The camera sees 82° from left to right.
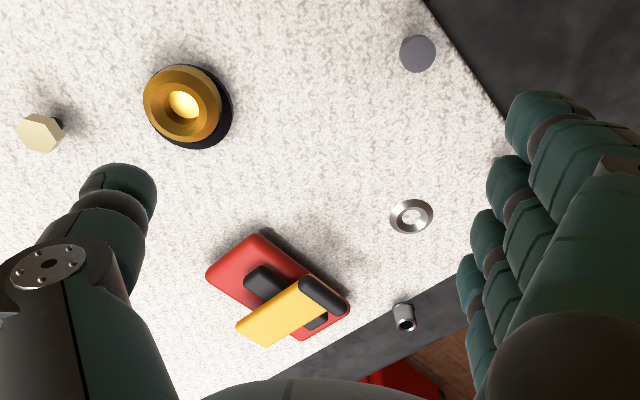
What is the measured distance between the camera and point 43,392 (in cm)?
7.5

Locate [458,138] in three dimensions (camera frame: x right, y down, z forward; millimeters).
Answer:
(143, -64, 384)

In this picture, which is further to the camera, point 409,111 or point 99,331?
point 409,111

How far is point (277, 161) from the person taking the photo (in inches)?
15.69

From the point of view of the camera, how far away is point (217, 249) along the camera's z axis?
468 millimetres

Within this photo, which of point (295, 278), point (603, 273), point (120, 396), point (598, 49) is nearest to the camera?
point (603, 273)

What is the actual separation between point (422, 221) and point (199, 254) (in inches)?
11.03

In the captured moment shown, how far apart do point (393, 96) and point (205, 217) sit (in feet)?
0.829

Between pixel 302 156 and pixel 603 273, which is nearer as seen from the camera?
pixel 603 273

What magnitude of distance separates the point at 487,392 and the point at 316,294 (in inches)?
13.92

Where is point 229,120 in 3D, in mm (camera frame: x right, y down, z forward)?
(-88, -78, 363)

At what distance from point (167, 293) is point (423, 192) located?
36.7 cm

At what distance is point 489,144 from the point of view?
1.272 ft

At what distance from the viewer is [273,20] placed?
0.322m

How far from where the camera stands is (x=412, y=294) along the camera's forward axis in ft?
1.688

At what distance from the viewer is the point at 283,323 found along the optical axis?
44.4cm

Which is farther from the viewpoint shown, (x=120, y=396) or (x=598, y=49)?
(x=598, y=49)

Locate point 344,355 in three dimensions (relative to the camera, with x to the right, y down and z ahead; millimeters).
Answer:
(41, 258, 617)

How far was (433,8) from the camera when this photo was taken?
329mm

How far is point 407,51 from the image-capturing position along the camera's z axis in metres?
0.298

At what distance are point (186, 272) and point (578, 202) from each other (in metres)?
0.484

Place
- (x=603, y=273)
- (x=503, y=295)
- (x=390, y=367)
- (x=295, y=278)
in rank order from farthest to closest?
(x=390, y=367)
(x=295, y=278)
(x=503, y=295)
(x=603, y=273)

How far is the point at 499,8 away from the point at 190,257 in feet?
1.416
